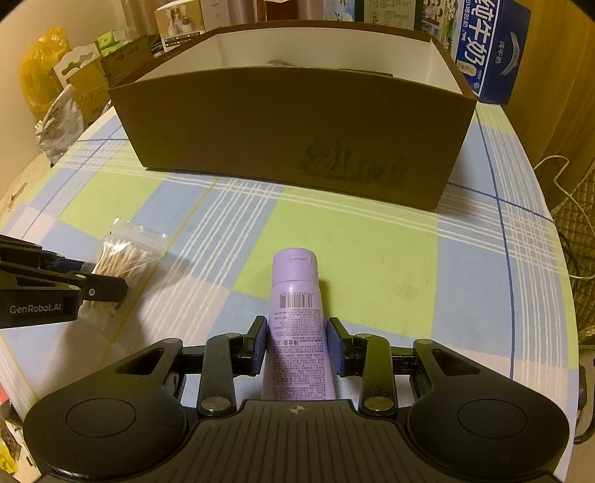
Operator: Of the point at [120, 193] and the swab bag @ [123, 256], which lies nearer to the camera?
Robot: The swab bag @ [123, 256].
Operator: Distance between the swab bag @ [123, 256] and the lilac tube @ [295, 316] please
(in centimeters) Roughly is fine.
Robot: Approximately 14 cm.
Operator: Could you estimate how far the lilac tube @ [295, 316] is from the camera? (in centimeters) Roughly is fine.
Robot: Approximately 13 cm.
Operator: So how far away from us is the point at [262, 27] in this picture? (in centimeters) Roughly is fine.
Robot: Approximately 31 cm.
